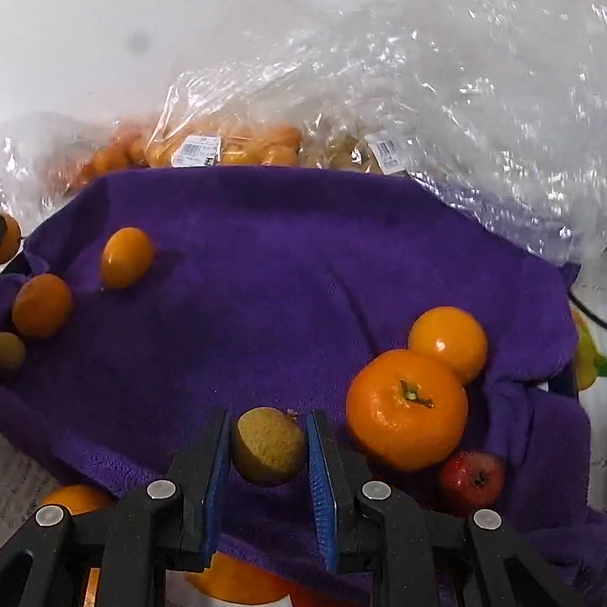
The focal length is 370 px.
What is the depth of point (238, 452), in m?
0.109
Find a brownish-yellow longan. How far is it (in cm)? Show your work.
Location: (266, 446)
Endpoints: (269, 407), (269, 486)
Apparent size = 486 - 407 = 79 px
Actual size ≈ 2.5 cm
Depth = focal length * actual size / apparent size = 370 * 2.5 / 79 = 11.7 cm
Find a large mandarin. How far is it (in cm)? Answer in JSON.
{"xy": [406, 407], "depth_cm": 10.4}
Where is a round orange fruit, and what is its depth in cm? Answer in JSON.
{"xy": [451, 342], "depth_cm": 12.9}
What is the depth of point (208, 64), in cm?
30.0
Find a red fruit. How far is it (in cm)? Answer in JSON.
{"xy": [472, 479], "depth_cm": 10.0}
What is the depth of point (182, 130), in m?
0.330
